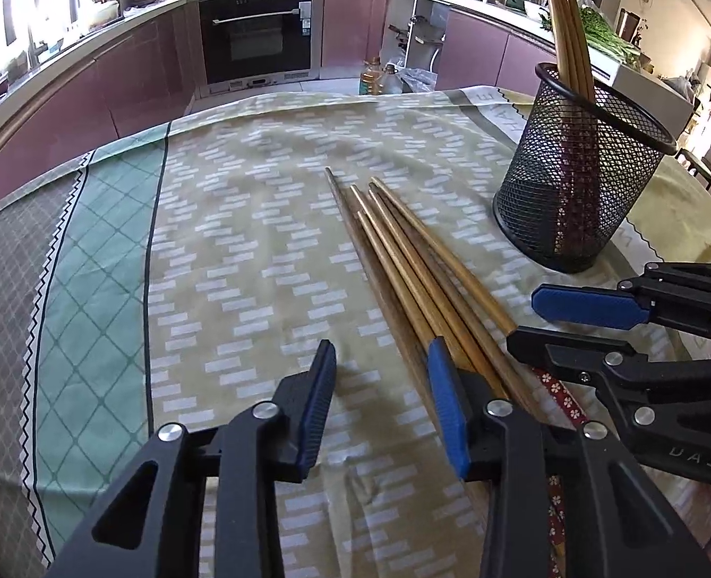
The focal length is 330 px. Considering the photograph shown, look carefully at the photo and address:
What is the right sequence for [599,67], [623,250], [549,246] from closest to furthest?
[549,246] < [623,250] < [599,67]

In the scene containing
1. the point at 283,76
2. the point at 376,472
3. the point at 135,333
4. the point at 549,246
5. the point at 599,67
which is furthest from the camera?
the point at 283,76

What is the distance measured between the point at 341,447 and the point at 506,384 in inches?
2.89

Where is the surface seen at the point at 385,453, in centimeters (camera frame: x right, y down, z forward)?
(1.0, 6.3, 11.4)

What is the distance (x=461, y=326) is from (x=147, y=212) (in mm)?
200

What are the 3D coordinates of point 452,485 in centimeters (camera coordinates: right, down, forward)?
(3.6, 7.7, 10.6)

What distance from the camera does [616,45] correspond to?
0.45m

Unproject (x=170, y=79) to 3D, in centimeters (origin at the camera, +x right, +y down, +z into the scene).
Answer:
(-107.5, -113.4, 133.2)

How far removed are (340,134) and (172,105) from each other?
5.850ft

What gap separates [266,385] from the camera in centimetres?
12.8

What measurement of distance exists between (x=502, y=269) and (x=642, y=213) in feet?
0.66

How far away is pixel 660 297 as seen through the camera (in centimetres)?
9.9

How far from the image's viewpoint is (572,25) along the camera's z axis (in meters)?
0.12

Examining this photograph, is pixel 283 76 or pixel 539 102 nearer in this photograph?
pixel 539 102

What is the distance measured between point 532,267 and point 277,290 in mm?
139

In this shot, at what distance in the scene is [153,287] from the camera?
15.0 cm

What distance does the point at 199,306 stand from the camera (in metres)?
0.15

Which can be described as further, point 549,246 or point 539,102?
point 549,246

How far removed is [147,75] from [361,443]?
1602 mm

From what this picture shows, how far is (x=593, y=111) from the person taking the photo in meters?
0.10

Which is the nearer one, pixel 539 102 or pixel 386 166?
pixel 539 102

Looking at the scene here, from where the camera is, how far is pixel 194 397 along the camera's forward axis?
0.12 m

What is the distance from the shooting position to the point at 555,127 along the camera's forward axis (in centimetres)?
12.2
